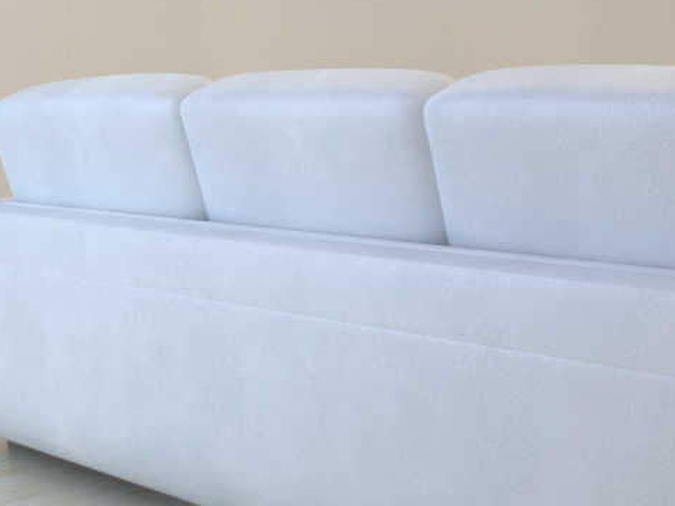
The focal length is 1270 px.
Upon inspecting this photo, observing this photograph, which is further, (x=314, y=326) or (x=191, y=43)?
(x=191, y=43)

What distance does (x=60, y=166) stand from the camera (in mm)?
2680

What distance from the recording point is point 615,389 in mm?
1715

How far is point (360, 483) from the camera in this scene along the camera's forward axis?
204 centimetres

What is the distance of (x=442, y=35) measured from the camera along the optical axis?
22.8 ft

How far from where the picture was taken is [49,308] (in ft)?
8.45

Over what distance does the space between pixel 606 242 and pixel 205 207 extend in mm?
889

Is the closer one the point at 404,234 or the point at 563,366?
the point at 563,366

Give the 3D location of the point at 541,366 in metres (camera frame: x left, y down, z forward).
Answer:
(-0.28, 0.16, 1.79)

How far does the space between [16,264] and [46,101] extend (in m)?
0.35

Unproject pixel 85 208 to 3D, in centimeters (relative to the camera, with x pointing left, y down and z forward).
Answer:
(54, -9, 268)

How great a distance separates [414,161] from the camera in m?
2.04

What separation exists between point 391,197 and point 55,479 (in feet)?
3.55

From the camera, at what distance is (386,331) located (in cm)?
197

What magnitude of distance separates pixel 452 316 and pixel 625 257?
0.26m

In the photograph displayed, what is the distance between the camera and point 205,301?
2252 mm

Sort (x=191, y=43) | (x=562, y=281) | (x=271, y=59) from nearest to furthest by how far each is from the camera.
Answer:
(x=562, y=281) → (x=191, y=43) → (x=271, y=59)

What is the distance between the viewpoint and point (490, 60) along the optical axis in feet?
24.0

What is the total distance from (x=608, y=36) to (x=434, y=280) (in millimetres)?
6661

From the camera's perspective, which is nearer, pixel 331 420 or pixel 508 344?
pixel 508 344

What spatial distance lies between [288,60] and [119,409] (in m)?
3.84

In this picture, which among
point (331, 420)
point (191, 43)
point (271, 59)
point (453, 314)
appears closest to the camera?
point (453, 314)

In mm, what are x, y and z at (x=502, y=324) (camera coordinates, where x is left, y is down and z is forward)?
(-234, 102, 1827)
